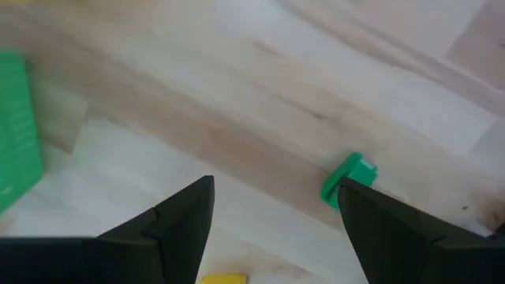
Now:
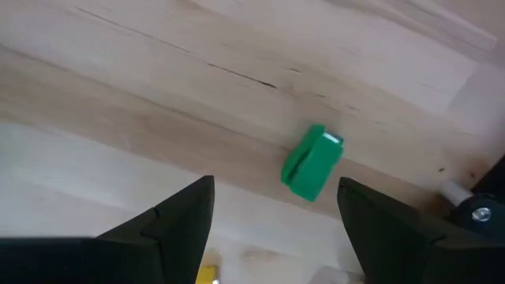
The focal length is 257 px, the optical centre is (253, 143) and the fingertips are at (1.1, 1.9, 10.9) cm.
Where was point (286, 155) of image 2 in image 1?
[326, 176]
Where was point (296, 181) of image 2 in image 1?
[333, 198]
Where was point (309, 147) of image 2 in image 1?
[348, 171]
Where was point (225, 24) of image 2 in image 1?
[290, 66]
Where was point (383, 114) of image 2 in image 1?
[413, 150]
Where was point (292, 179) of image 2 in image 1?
[330, 197]
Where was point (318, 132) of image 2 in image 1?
[356, 158]
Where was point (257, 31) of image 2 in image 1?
[315, 74]
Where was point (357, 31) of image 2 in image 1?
[393, 81]
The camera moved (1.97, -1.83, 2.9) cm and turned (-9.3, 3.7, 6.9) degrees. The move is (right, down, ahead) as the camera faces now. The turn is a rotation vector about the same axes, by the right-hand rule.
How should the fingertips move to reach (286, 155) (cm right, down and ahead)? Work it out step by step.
Match in image 1: (326, 176)
Lens distortion: small
Without the rotation = (326, 176) rotated by (9.3, -3.7, -6.9) degrees = (309, 126)
Shift in y = 126 - 155 = -29 px
Pixels from centre = 126 - 143 = -17 px
Depth = (focal length * move down - pixels from centre * move ahead) / shift = (257 * (-1.83) - (-17) * 2.9) / (-29) = (-470.31 - (-49.3)) / (-29) = -421.01 / (-29) = 14.5 cm
Right of the camera = (x - centre x) * depth / focal length = (286 - 253) * 14.5 / 257 = 1.9 cm
Down from the camera = (y - centre y) * depth / focal length = (155 - 143) * 14.5 / 257 = 0.7 cm
From the fingertips = (right, down, depth) - fingertips = (1.9, 0.7, 14.5) - (1.1, 1.9, 10.9) = (0.8, -1.2, 3.6) cm
Would the fingertips close on that exact spot? no
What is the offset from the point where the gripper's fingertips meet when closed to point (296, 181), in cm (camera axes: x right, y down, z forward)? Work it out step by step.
Match in image 1: (333, 198)
Lens distortion: small
Without the rotation = (333, 198) rotated by (9.3, -3.7, -6.9) degrees = (317, 146)
Shift in y = 146 - 181 = -35 px
Pixels from centre = 146 - 143 = 3 px
Depth = (focal length * move down - pixels from centre * move ahead) / shift = (257 * (-1.83) - 3 * 2.9) / (-35) = (-470.31 - 8.7) / (-35) = -479.01 / (-35) = 13.7 cm
Right of the camera = (x - centre x) * depth / focal length = (296 - 253) * 13.7 / 257 = 2.3 cm
Down from the camera = (y - centre y) * depth / focal length = (181 - 143) * 13.7 / 257 = 2.0 cm
From the fingertips = (right, down, depth) - fingertips = (2.3, 2.0, 13.7) - (1.1, 1.9, 10.9) = (1.2, 0.1, 2.8) cm
Would the fingertips close on that exact spot? no
